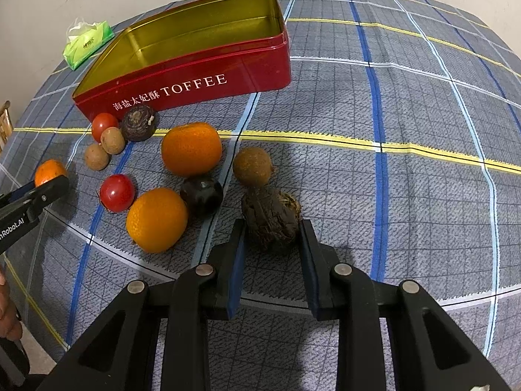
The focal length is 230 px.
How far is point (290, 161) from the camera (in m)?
0.155
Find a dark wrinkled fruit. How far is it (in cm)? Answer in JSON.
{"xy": [270, 211], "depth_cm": 11.0}
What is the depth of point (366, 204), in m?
0.133
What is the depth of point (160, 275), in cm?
12.3
